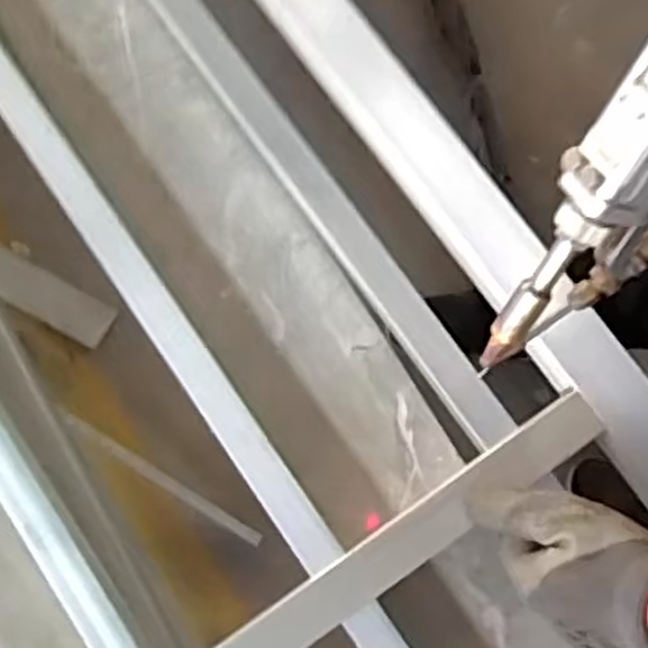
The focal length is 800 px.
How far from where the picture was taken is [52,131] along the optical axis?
0.575m

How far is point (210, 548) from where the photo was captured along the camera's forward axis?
1169 mm

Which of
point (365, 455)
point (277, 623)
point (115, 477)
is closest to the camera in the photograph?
point (277, 623)

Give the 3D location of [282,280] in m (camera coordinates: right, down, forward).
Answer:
(-0.029, -0.030, 0.559)

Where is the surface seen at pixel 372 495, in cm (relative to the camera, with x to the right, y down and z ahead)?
(3.2, 11.5, 53.5)

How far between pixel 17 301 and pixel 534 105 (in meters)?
0.878

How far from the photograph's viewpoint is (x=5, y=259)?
1.282 metres

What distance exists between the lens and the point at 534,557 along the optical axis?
441 millimetres

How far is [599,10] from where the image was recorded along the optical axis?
134.8cm

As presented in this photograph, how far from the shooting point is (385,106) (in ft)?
1.838

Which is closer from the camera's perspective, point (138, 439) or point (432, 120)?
point (432, 120)

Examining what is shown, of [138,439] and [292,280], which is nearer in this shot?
[292,280]

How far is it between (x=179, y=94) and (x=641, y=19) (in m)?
1.028

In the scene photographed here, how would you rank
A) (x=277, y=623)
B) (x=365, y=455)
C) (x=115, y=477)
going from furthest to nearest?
1. (x=115, y=477)
2. (x=365, y=455)
3. (x=277, y=623)

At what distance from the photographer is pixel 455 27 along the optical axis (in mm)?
1329

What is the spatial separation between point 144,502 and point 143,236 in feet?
2.345

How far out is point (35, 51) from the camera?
0.599 meters

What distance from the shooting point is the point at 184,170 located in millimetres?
588

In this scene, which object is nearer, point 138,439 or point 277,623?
point 277,623

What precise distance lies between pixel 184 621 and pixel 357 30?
0.821 metres

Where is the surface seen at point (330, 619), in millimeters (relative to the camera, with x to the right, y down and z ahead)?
(4, 178, 482)

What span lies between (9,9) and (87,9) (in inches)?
2.20

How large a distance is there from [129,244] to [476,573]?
1.053 ft
